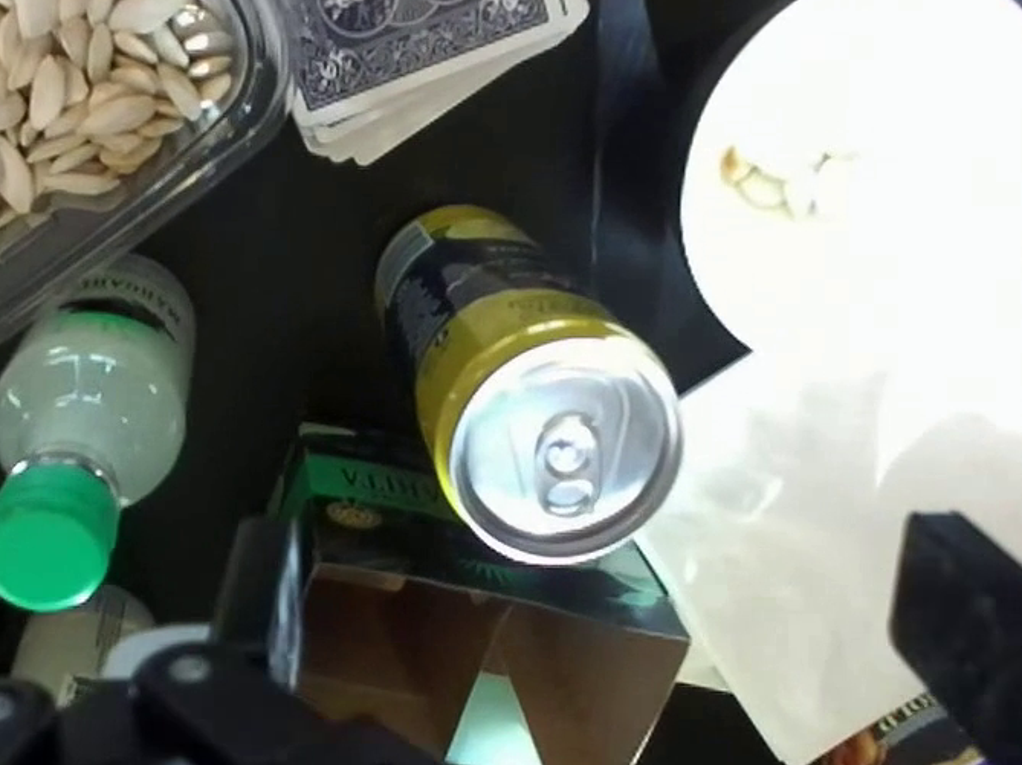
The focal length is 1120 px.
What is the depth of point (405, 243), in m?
0.35
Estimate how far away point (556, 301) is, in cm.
26.2
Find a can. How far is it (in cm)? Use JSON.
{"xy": [532, 374], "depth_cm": 24.3}
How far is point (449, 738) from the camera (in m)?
0.32
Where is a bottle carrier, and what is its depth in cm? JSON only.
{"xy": [385, 645], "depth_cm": 31.5}
